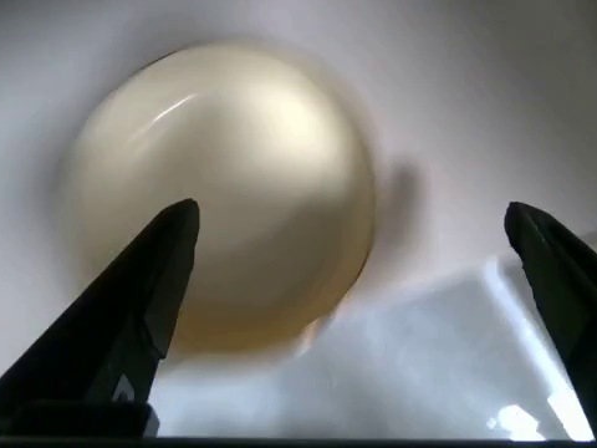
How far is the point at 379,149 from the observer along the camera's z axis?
197 millimetres

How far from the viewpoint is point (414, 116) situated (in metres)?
0.195

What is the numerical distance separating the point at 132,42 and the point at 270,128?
10.5cm

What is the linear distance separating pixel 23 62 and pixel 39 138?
0.053 metres

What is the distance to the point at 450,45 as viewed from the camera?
0.195m

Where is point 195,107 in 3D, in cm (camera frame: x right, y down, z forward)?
(-5.2, -6.0, 21.1)

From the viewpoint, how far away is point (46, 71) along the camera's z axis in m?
0.252

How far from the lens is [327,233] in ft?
0.657

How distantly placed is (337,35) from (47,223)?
0.621 feet

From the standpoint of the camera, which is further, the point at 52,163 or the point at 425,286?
the point at 52,163

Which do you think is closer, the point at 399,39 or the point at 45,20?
the point at 399,39

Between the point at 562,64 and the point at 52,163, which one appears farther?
the point at 52,163

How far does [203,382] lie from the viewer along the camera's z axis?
207mm

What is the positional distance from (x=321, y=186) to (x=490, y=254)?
0.281 ft

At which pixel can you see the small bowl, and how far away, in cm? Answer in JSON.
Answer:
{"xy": [228, 204], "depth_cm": 21.1}

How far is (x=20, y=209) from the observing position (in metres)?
0.239

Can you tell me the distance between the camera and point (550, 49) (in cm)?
17.9

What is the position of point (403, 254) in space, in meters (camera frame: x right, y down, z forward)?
(0.049, 0.014, 0.187)
